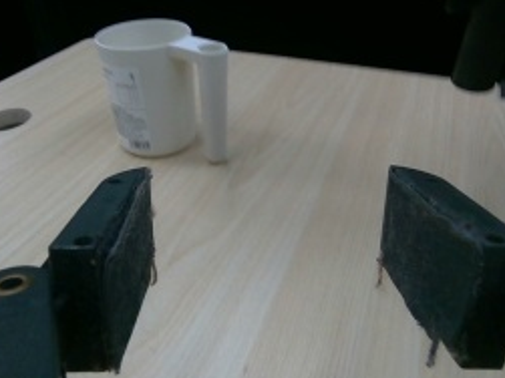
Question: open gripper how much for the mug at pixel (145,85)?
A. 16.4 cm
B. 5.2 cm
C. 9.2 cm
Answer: C.

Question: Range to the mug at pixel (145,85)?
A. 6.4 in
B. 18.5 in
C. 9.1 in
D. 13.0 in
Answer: D.

